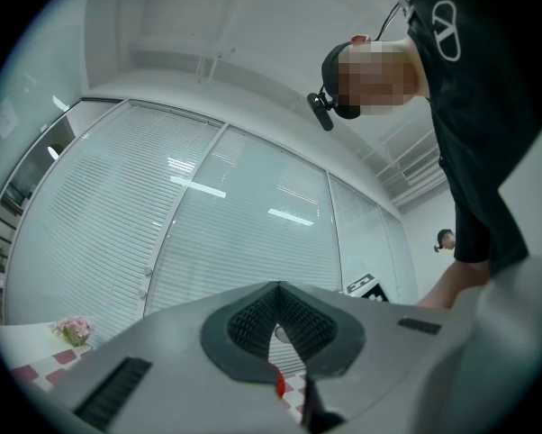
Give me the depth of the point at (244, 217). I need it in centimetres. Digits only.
74.5
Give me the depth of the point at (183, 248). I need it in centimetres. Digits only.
54.9
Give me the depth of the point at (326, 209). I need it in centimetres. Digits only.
108.1
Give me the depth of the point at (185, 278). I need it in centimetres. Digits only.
50.3
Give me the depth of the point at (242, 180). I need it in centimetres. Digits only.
84.1
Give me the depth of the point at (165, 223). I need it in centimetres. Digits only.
54.1
